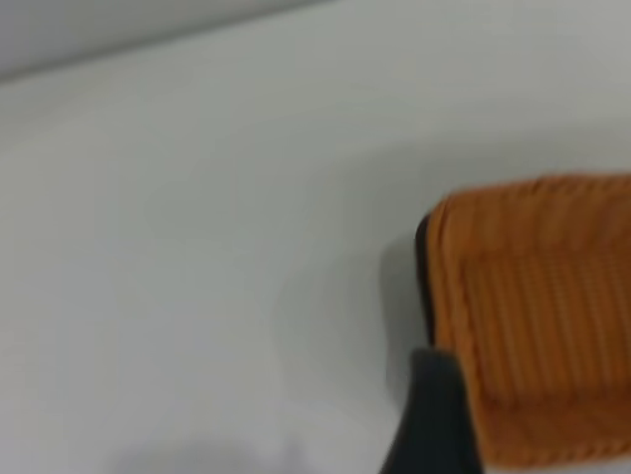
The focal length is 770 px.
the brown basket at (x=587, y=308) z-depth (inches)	24.0
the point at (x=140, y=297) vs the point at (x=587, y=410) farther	point at (x=140, y=297)
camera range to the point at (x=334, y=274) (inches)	26.6
